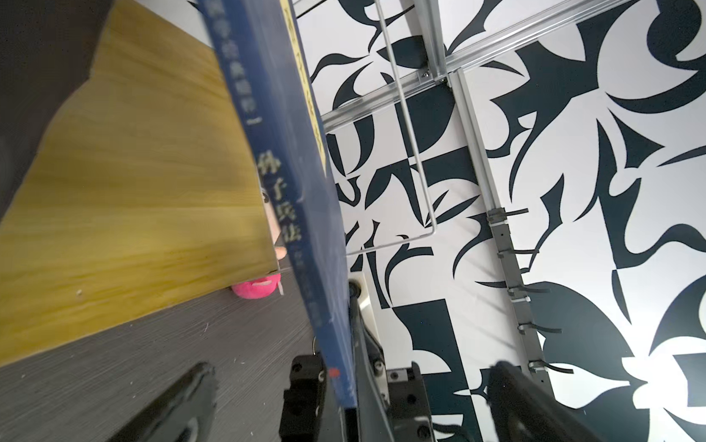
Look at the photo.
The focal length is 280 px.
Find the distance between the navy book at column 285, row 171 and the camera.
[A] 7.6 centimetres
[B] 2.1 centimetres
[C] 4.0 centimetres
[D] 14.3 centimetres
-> [A]
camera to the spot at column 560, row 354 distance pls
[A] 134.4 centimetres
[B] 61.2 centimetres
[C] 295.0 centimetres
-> [B]
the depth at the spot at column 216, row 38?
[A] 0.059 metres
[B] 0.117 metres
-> [A]
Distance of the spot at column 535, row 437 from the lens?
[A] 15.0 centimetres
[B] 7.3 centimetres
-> [B]
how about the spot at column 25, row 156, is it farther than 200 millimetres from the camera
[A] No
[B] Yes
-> [A]
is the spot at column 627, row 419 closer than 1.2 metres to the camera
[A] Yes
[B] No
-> [A]
